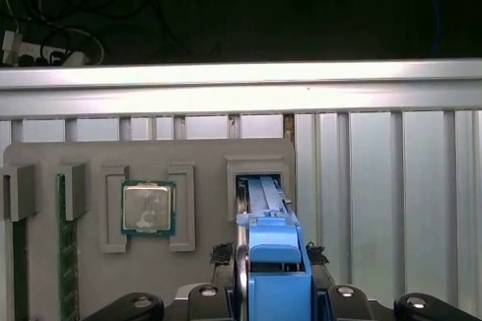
What's the range from the camera to the ribbed aluminium worktop? Report lengths in inches. Just the number.
11.2
how wide would u say the processor chip is
Report lengths in inches. Just the number.
1.4
Which of these is closer to the viewer: the green memory stick or the disk?
disk
Estimate how far from the lens the processor chip is. Report lengths in inches. Just the number.
10.3
What's the z-distance of the grey fixture plate from the camera? Report lengths in inches. Just the number.
10.8
